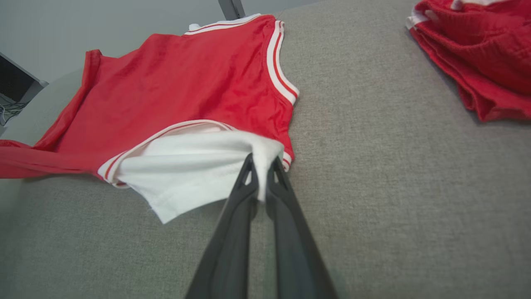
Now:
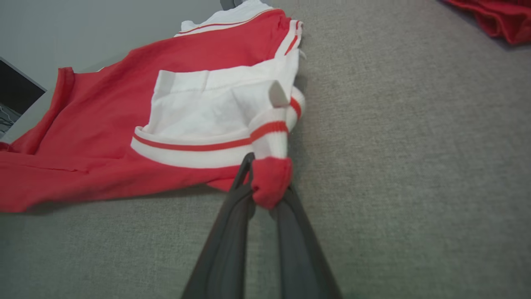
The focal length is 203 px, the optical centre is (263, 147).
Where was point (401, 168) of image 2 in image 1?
[371, 233]
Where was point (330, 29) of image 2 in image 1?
[324, 76]
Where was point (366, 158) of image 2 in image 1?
[344, 220]
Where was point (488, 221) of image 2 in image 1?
[431, 287]
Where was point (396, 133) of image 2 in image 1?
[370, 199]
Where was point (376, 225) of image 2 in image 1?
[345, 281]
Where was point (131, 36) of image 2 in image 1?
[128, 32]
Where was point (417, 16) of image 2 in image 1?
[405, 75]
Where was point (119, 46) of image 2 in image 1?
[116, 41]
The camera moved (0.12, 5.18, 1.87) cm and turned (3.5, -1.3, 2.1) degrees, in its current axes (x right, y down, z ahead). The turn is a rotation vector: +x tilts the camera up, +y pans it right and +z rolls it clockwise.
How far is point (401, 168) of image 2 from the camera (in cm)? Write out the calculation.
Match in image 1: (371, 233)
Lens distortion: small
Without the rotation = (371, 233) rotated by (-3.5, 1.3, -2.1) degrees = (384, 245)
Parallax in y = 245 - 168 = 77 px
Pixels from centre = 245 - 147 = 98 px
Depth = (focal length × move down - pixels from centre × move ahead) / parallax = (203 × 5.18 - 98 × 1.87) / 77 = (1051.54 - 183.26) / 77 = 868.28 / 77 = 11.3 cm
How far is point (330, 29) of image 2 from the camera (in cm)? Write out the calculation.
Match in image 1: (324, 76)
Lens distortion: small
Without the rotation = (324, 76) rotated by (-3.5, 1.3, -2.1) degrees = (325, 87)
Parallax in y = 87 - 29 = 58 px
Pixels from centre = 87 - 147 = -60 px
Depth = (focal length × move down - pixels from centre × move ahead) / parallax = (203 × 5.18 - (-60) × 1.87) / 58 = (1051.54 - (-112.2)) / 58 = 1163.74 / 58 = 20.1 cm
